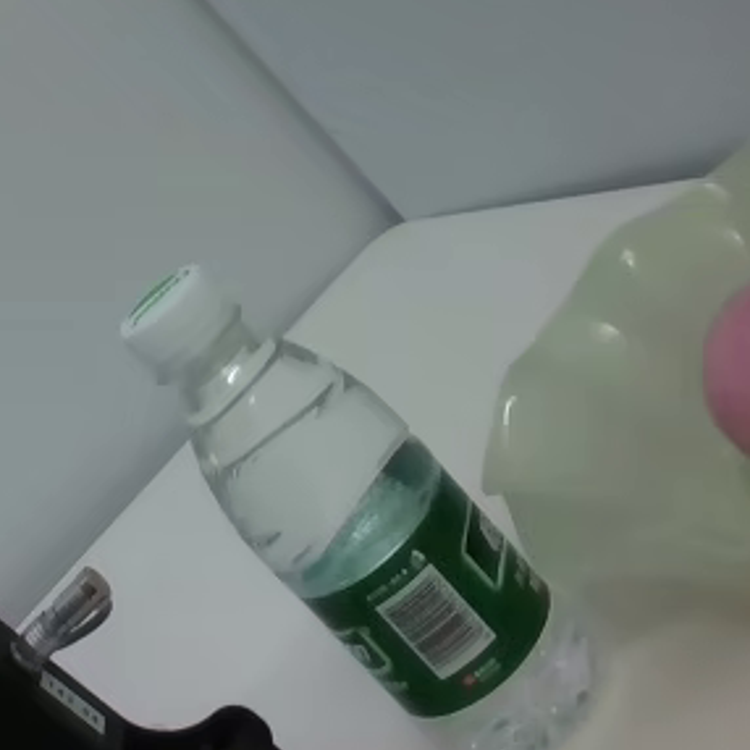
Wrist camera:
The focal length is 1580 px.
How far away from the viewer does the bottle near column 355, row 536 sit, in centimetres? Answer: 45.5 centimetres
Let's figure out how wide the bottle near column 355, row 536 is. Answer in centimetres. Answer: 5.8 centimetres
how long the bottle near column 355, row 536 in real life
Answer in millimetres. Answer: 180 millimetres
